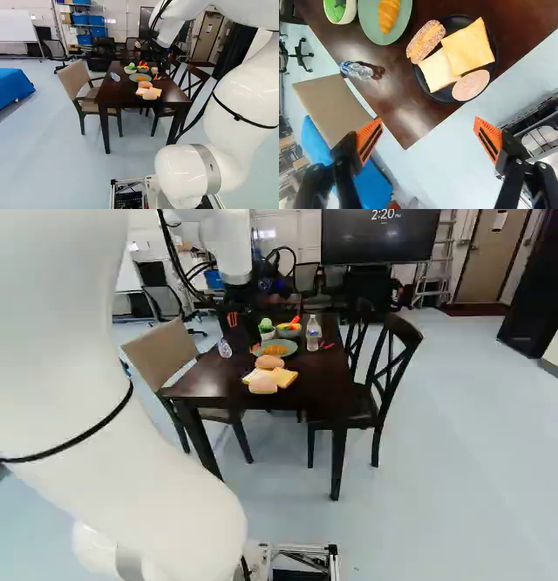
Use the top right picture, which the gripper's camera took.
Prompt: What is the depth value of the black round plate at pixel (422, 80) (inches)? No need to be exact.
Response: Estimated at 16 in.

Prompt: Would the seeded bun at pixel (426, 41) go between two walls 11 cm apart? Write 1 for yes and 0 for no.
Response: 1

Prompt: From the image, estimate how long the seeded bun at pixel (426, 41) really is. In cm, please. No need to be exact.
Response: Best guess, 13 cm.

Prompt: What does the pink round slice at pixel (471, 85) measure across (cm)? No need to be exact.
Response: I'd put it at 6 cm.

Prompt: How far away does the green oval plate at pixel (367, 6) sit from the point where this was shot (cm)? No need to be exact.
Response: Looks like 44 cm.

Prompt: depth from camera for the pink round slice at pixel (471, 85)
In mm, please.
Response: That's 295 mm.

